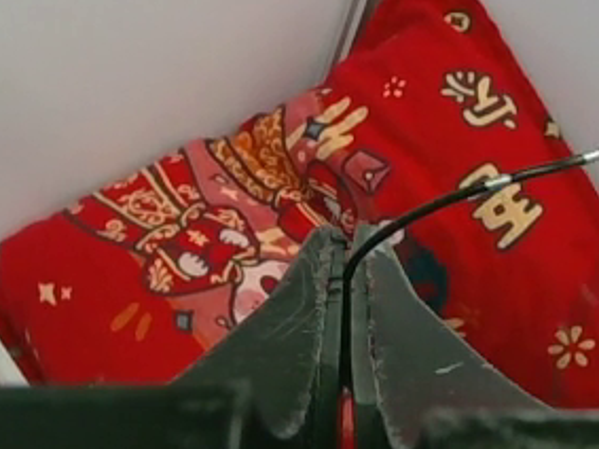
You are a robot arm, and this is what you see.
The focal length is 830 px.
Q: Need the farther of the surface at (7, 378) and the surface at (430, 401) from the camera. Tell me briefly.
A: The surface at (7, 378).
Q: Which of the surface at (324, 270) or the surface at (578, 217) is the shorter distance from the camera? Tell me briefly.
A: The surface at (324, 270) is closer to the camera.
Q: Guess how far the surface at (350, 181) is from the lens. Tell me briefly.
A: 79.4cm, roughly.
Q: Depth of the surface at (564, 354) from the viewer? Tell me briefly.
A: Looks like 76.1cm.
Q: What's the camera's distance to the surface at (81, 322)? Tell me briefly.
A: About 72.5cm from the camera.
